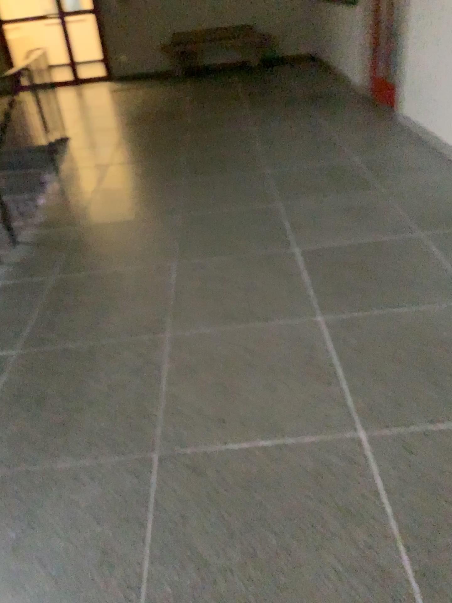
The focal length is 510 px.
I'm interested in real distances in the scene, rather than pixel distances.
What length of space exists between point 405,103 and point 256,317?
3.39 meters

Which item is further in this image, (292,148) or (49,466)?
(292,148)

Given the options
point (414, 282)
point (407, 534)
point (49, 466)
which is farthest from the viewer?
point (414, 282)

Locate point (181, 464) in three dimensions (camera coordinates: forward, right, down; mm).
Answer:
(1657, -143, 551)

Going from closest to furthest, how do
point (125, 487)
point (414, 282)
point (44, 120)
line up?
point (125, 487) → point (414, 282) → point (44, 120)

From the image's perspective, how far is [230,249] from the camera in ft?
9.60

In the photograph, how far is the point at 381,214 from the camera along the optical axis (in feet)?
10.2

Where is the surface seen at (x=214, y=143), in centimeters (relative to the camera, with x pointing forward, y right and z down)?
(474, -10, -141)

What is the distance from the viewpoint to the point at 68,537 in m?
1.48

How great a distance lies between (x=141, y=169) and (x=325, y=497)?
3.42 m

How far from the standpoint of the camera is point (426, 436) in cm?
165

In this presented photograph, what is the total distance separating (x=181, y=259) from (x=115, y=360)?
0.89 metres

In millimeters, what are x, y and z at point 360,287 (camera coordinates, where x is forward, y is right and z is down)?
(2436, 649, -36)

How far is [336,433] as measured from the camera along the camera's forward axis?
1.70 m

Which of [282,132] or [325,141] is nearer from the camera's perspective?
[325,141]

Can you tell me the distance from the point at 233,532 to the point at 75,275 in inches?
72.2

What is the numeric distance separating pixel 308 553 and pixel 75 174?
374 cm

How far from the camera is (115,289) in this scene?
2.67 m

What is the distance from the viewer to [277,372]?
1.99 m

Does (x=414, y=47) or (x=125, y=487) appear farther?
(x=414, y=47)

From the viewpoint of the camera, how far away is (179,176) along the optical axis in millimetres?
4086

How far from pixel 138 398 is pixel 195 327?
0.48 meters

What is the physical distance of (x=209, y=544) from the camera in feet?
4.64
